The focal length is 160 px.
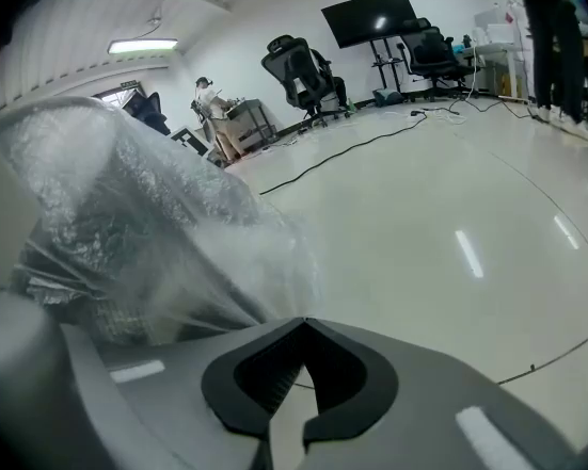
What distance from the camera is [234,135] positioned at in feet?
9.017

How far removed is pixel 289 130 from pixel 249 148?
3.031 feet

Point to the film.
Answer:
(147, 232)

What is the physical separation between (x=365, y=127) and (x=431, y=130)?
1.559ft

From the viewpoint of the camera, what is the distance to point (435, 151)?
0.330 m

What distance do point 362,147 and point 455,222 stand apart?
511 mm

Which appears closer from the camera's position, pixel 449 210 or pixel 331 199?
pixel 449 210

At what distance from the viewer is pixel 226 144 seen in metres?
2.840

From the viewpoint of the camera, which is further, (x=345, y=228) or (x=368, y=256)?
(x=345, y=228)

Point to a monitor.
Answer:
(368, 18)

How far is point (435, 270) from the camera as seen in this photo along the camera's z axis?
14.3 cm

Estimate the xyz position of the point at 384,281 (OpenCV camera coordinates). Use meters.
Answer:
(0.106, 0.055, 0.167)

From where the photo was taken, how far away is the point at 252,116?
2.423m

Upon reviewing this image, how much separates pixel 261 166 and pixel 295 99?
96.0 centimetres

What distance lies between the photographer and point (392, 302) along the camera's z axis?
14.7cm

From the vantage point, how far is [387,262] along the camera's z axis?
184 millimetres

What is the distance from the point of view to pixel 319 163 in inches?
23.23

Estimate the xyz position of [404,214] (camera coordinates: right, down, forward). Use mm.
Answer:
(179, -35, 227)

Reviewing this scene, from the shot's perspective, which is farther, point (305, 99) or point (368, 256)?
point (305, 99)
